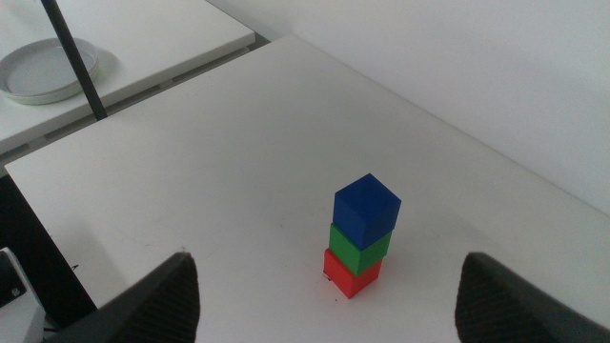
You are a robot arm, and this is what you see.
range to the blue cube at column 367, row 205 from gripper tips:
12.5 inches.
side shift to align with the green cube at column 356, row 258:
1.9 inches right.
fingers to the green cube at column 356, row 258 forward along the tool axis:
12.1 inches.
